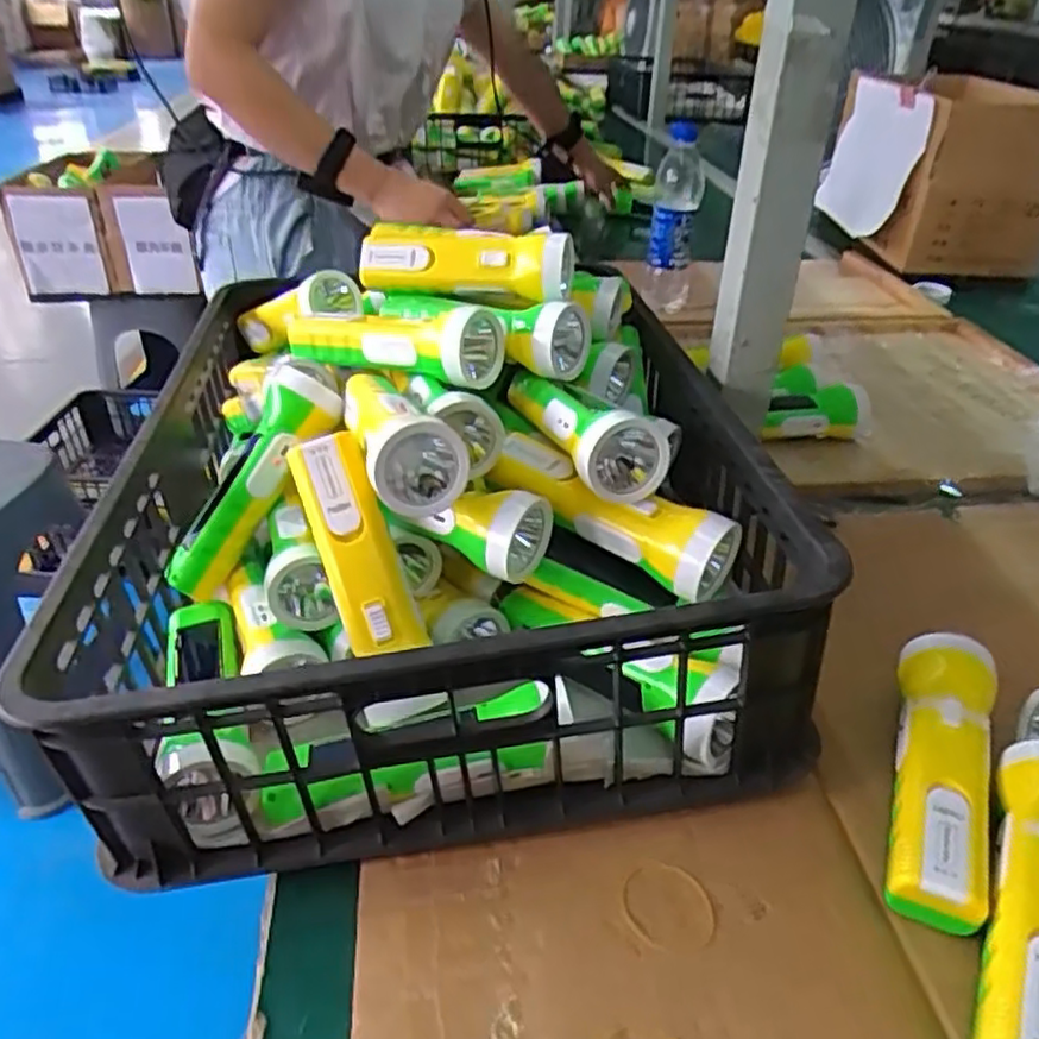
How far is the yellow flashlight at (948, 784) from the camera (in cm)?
43.6
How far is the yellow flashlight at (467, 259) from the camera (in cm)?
63.8
